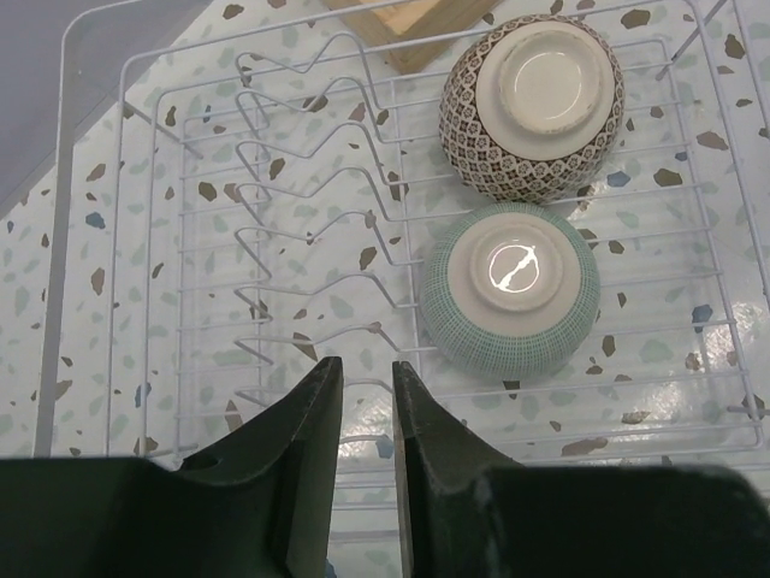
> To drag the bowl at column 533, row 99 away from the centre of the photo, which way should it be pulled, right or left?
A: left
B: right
B
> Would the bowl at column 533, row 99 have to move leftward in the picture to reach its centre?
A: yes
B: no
A
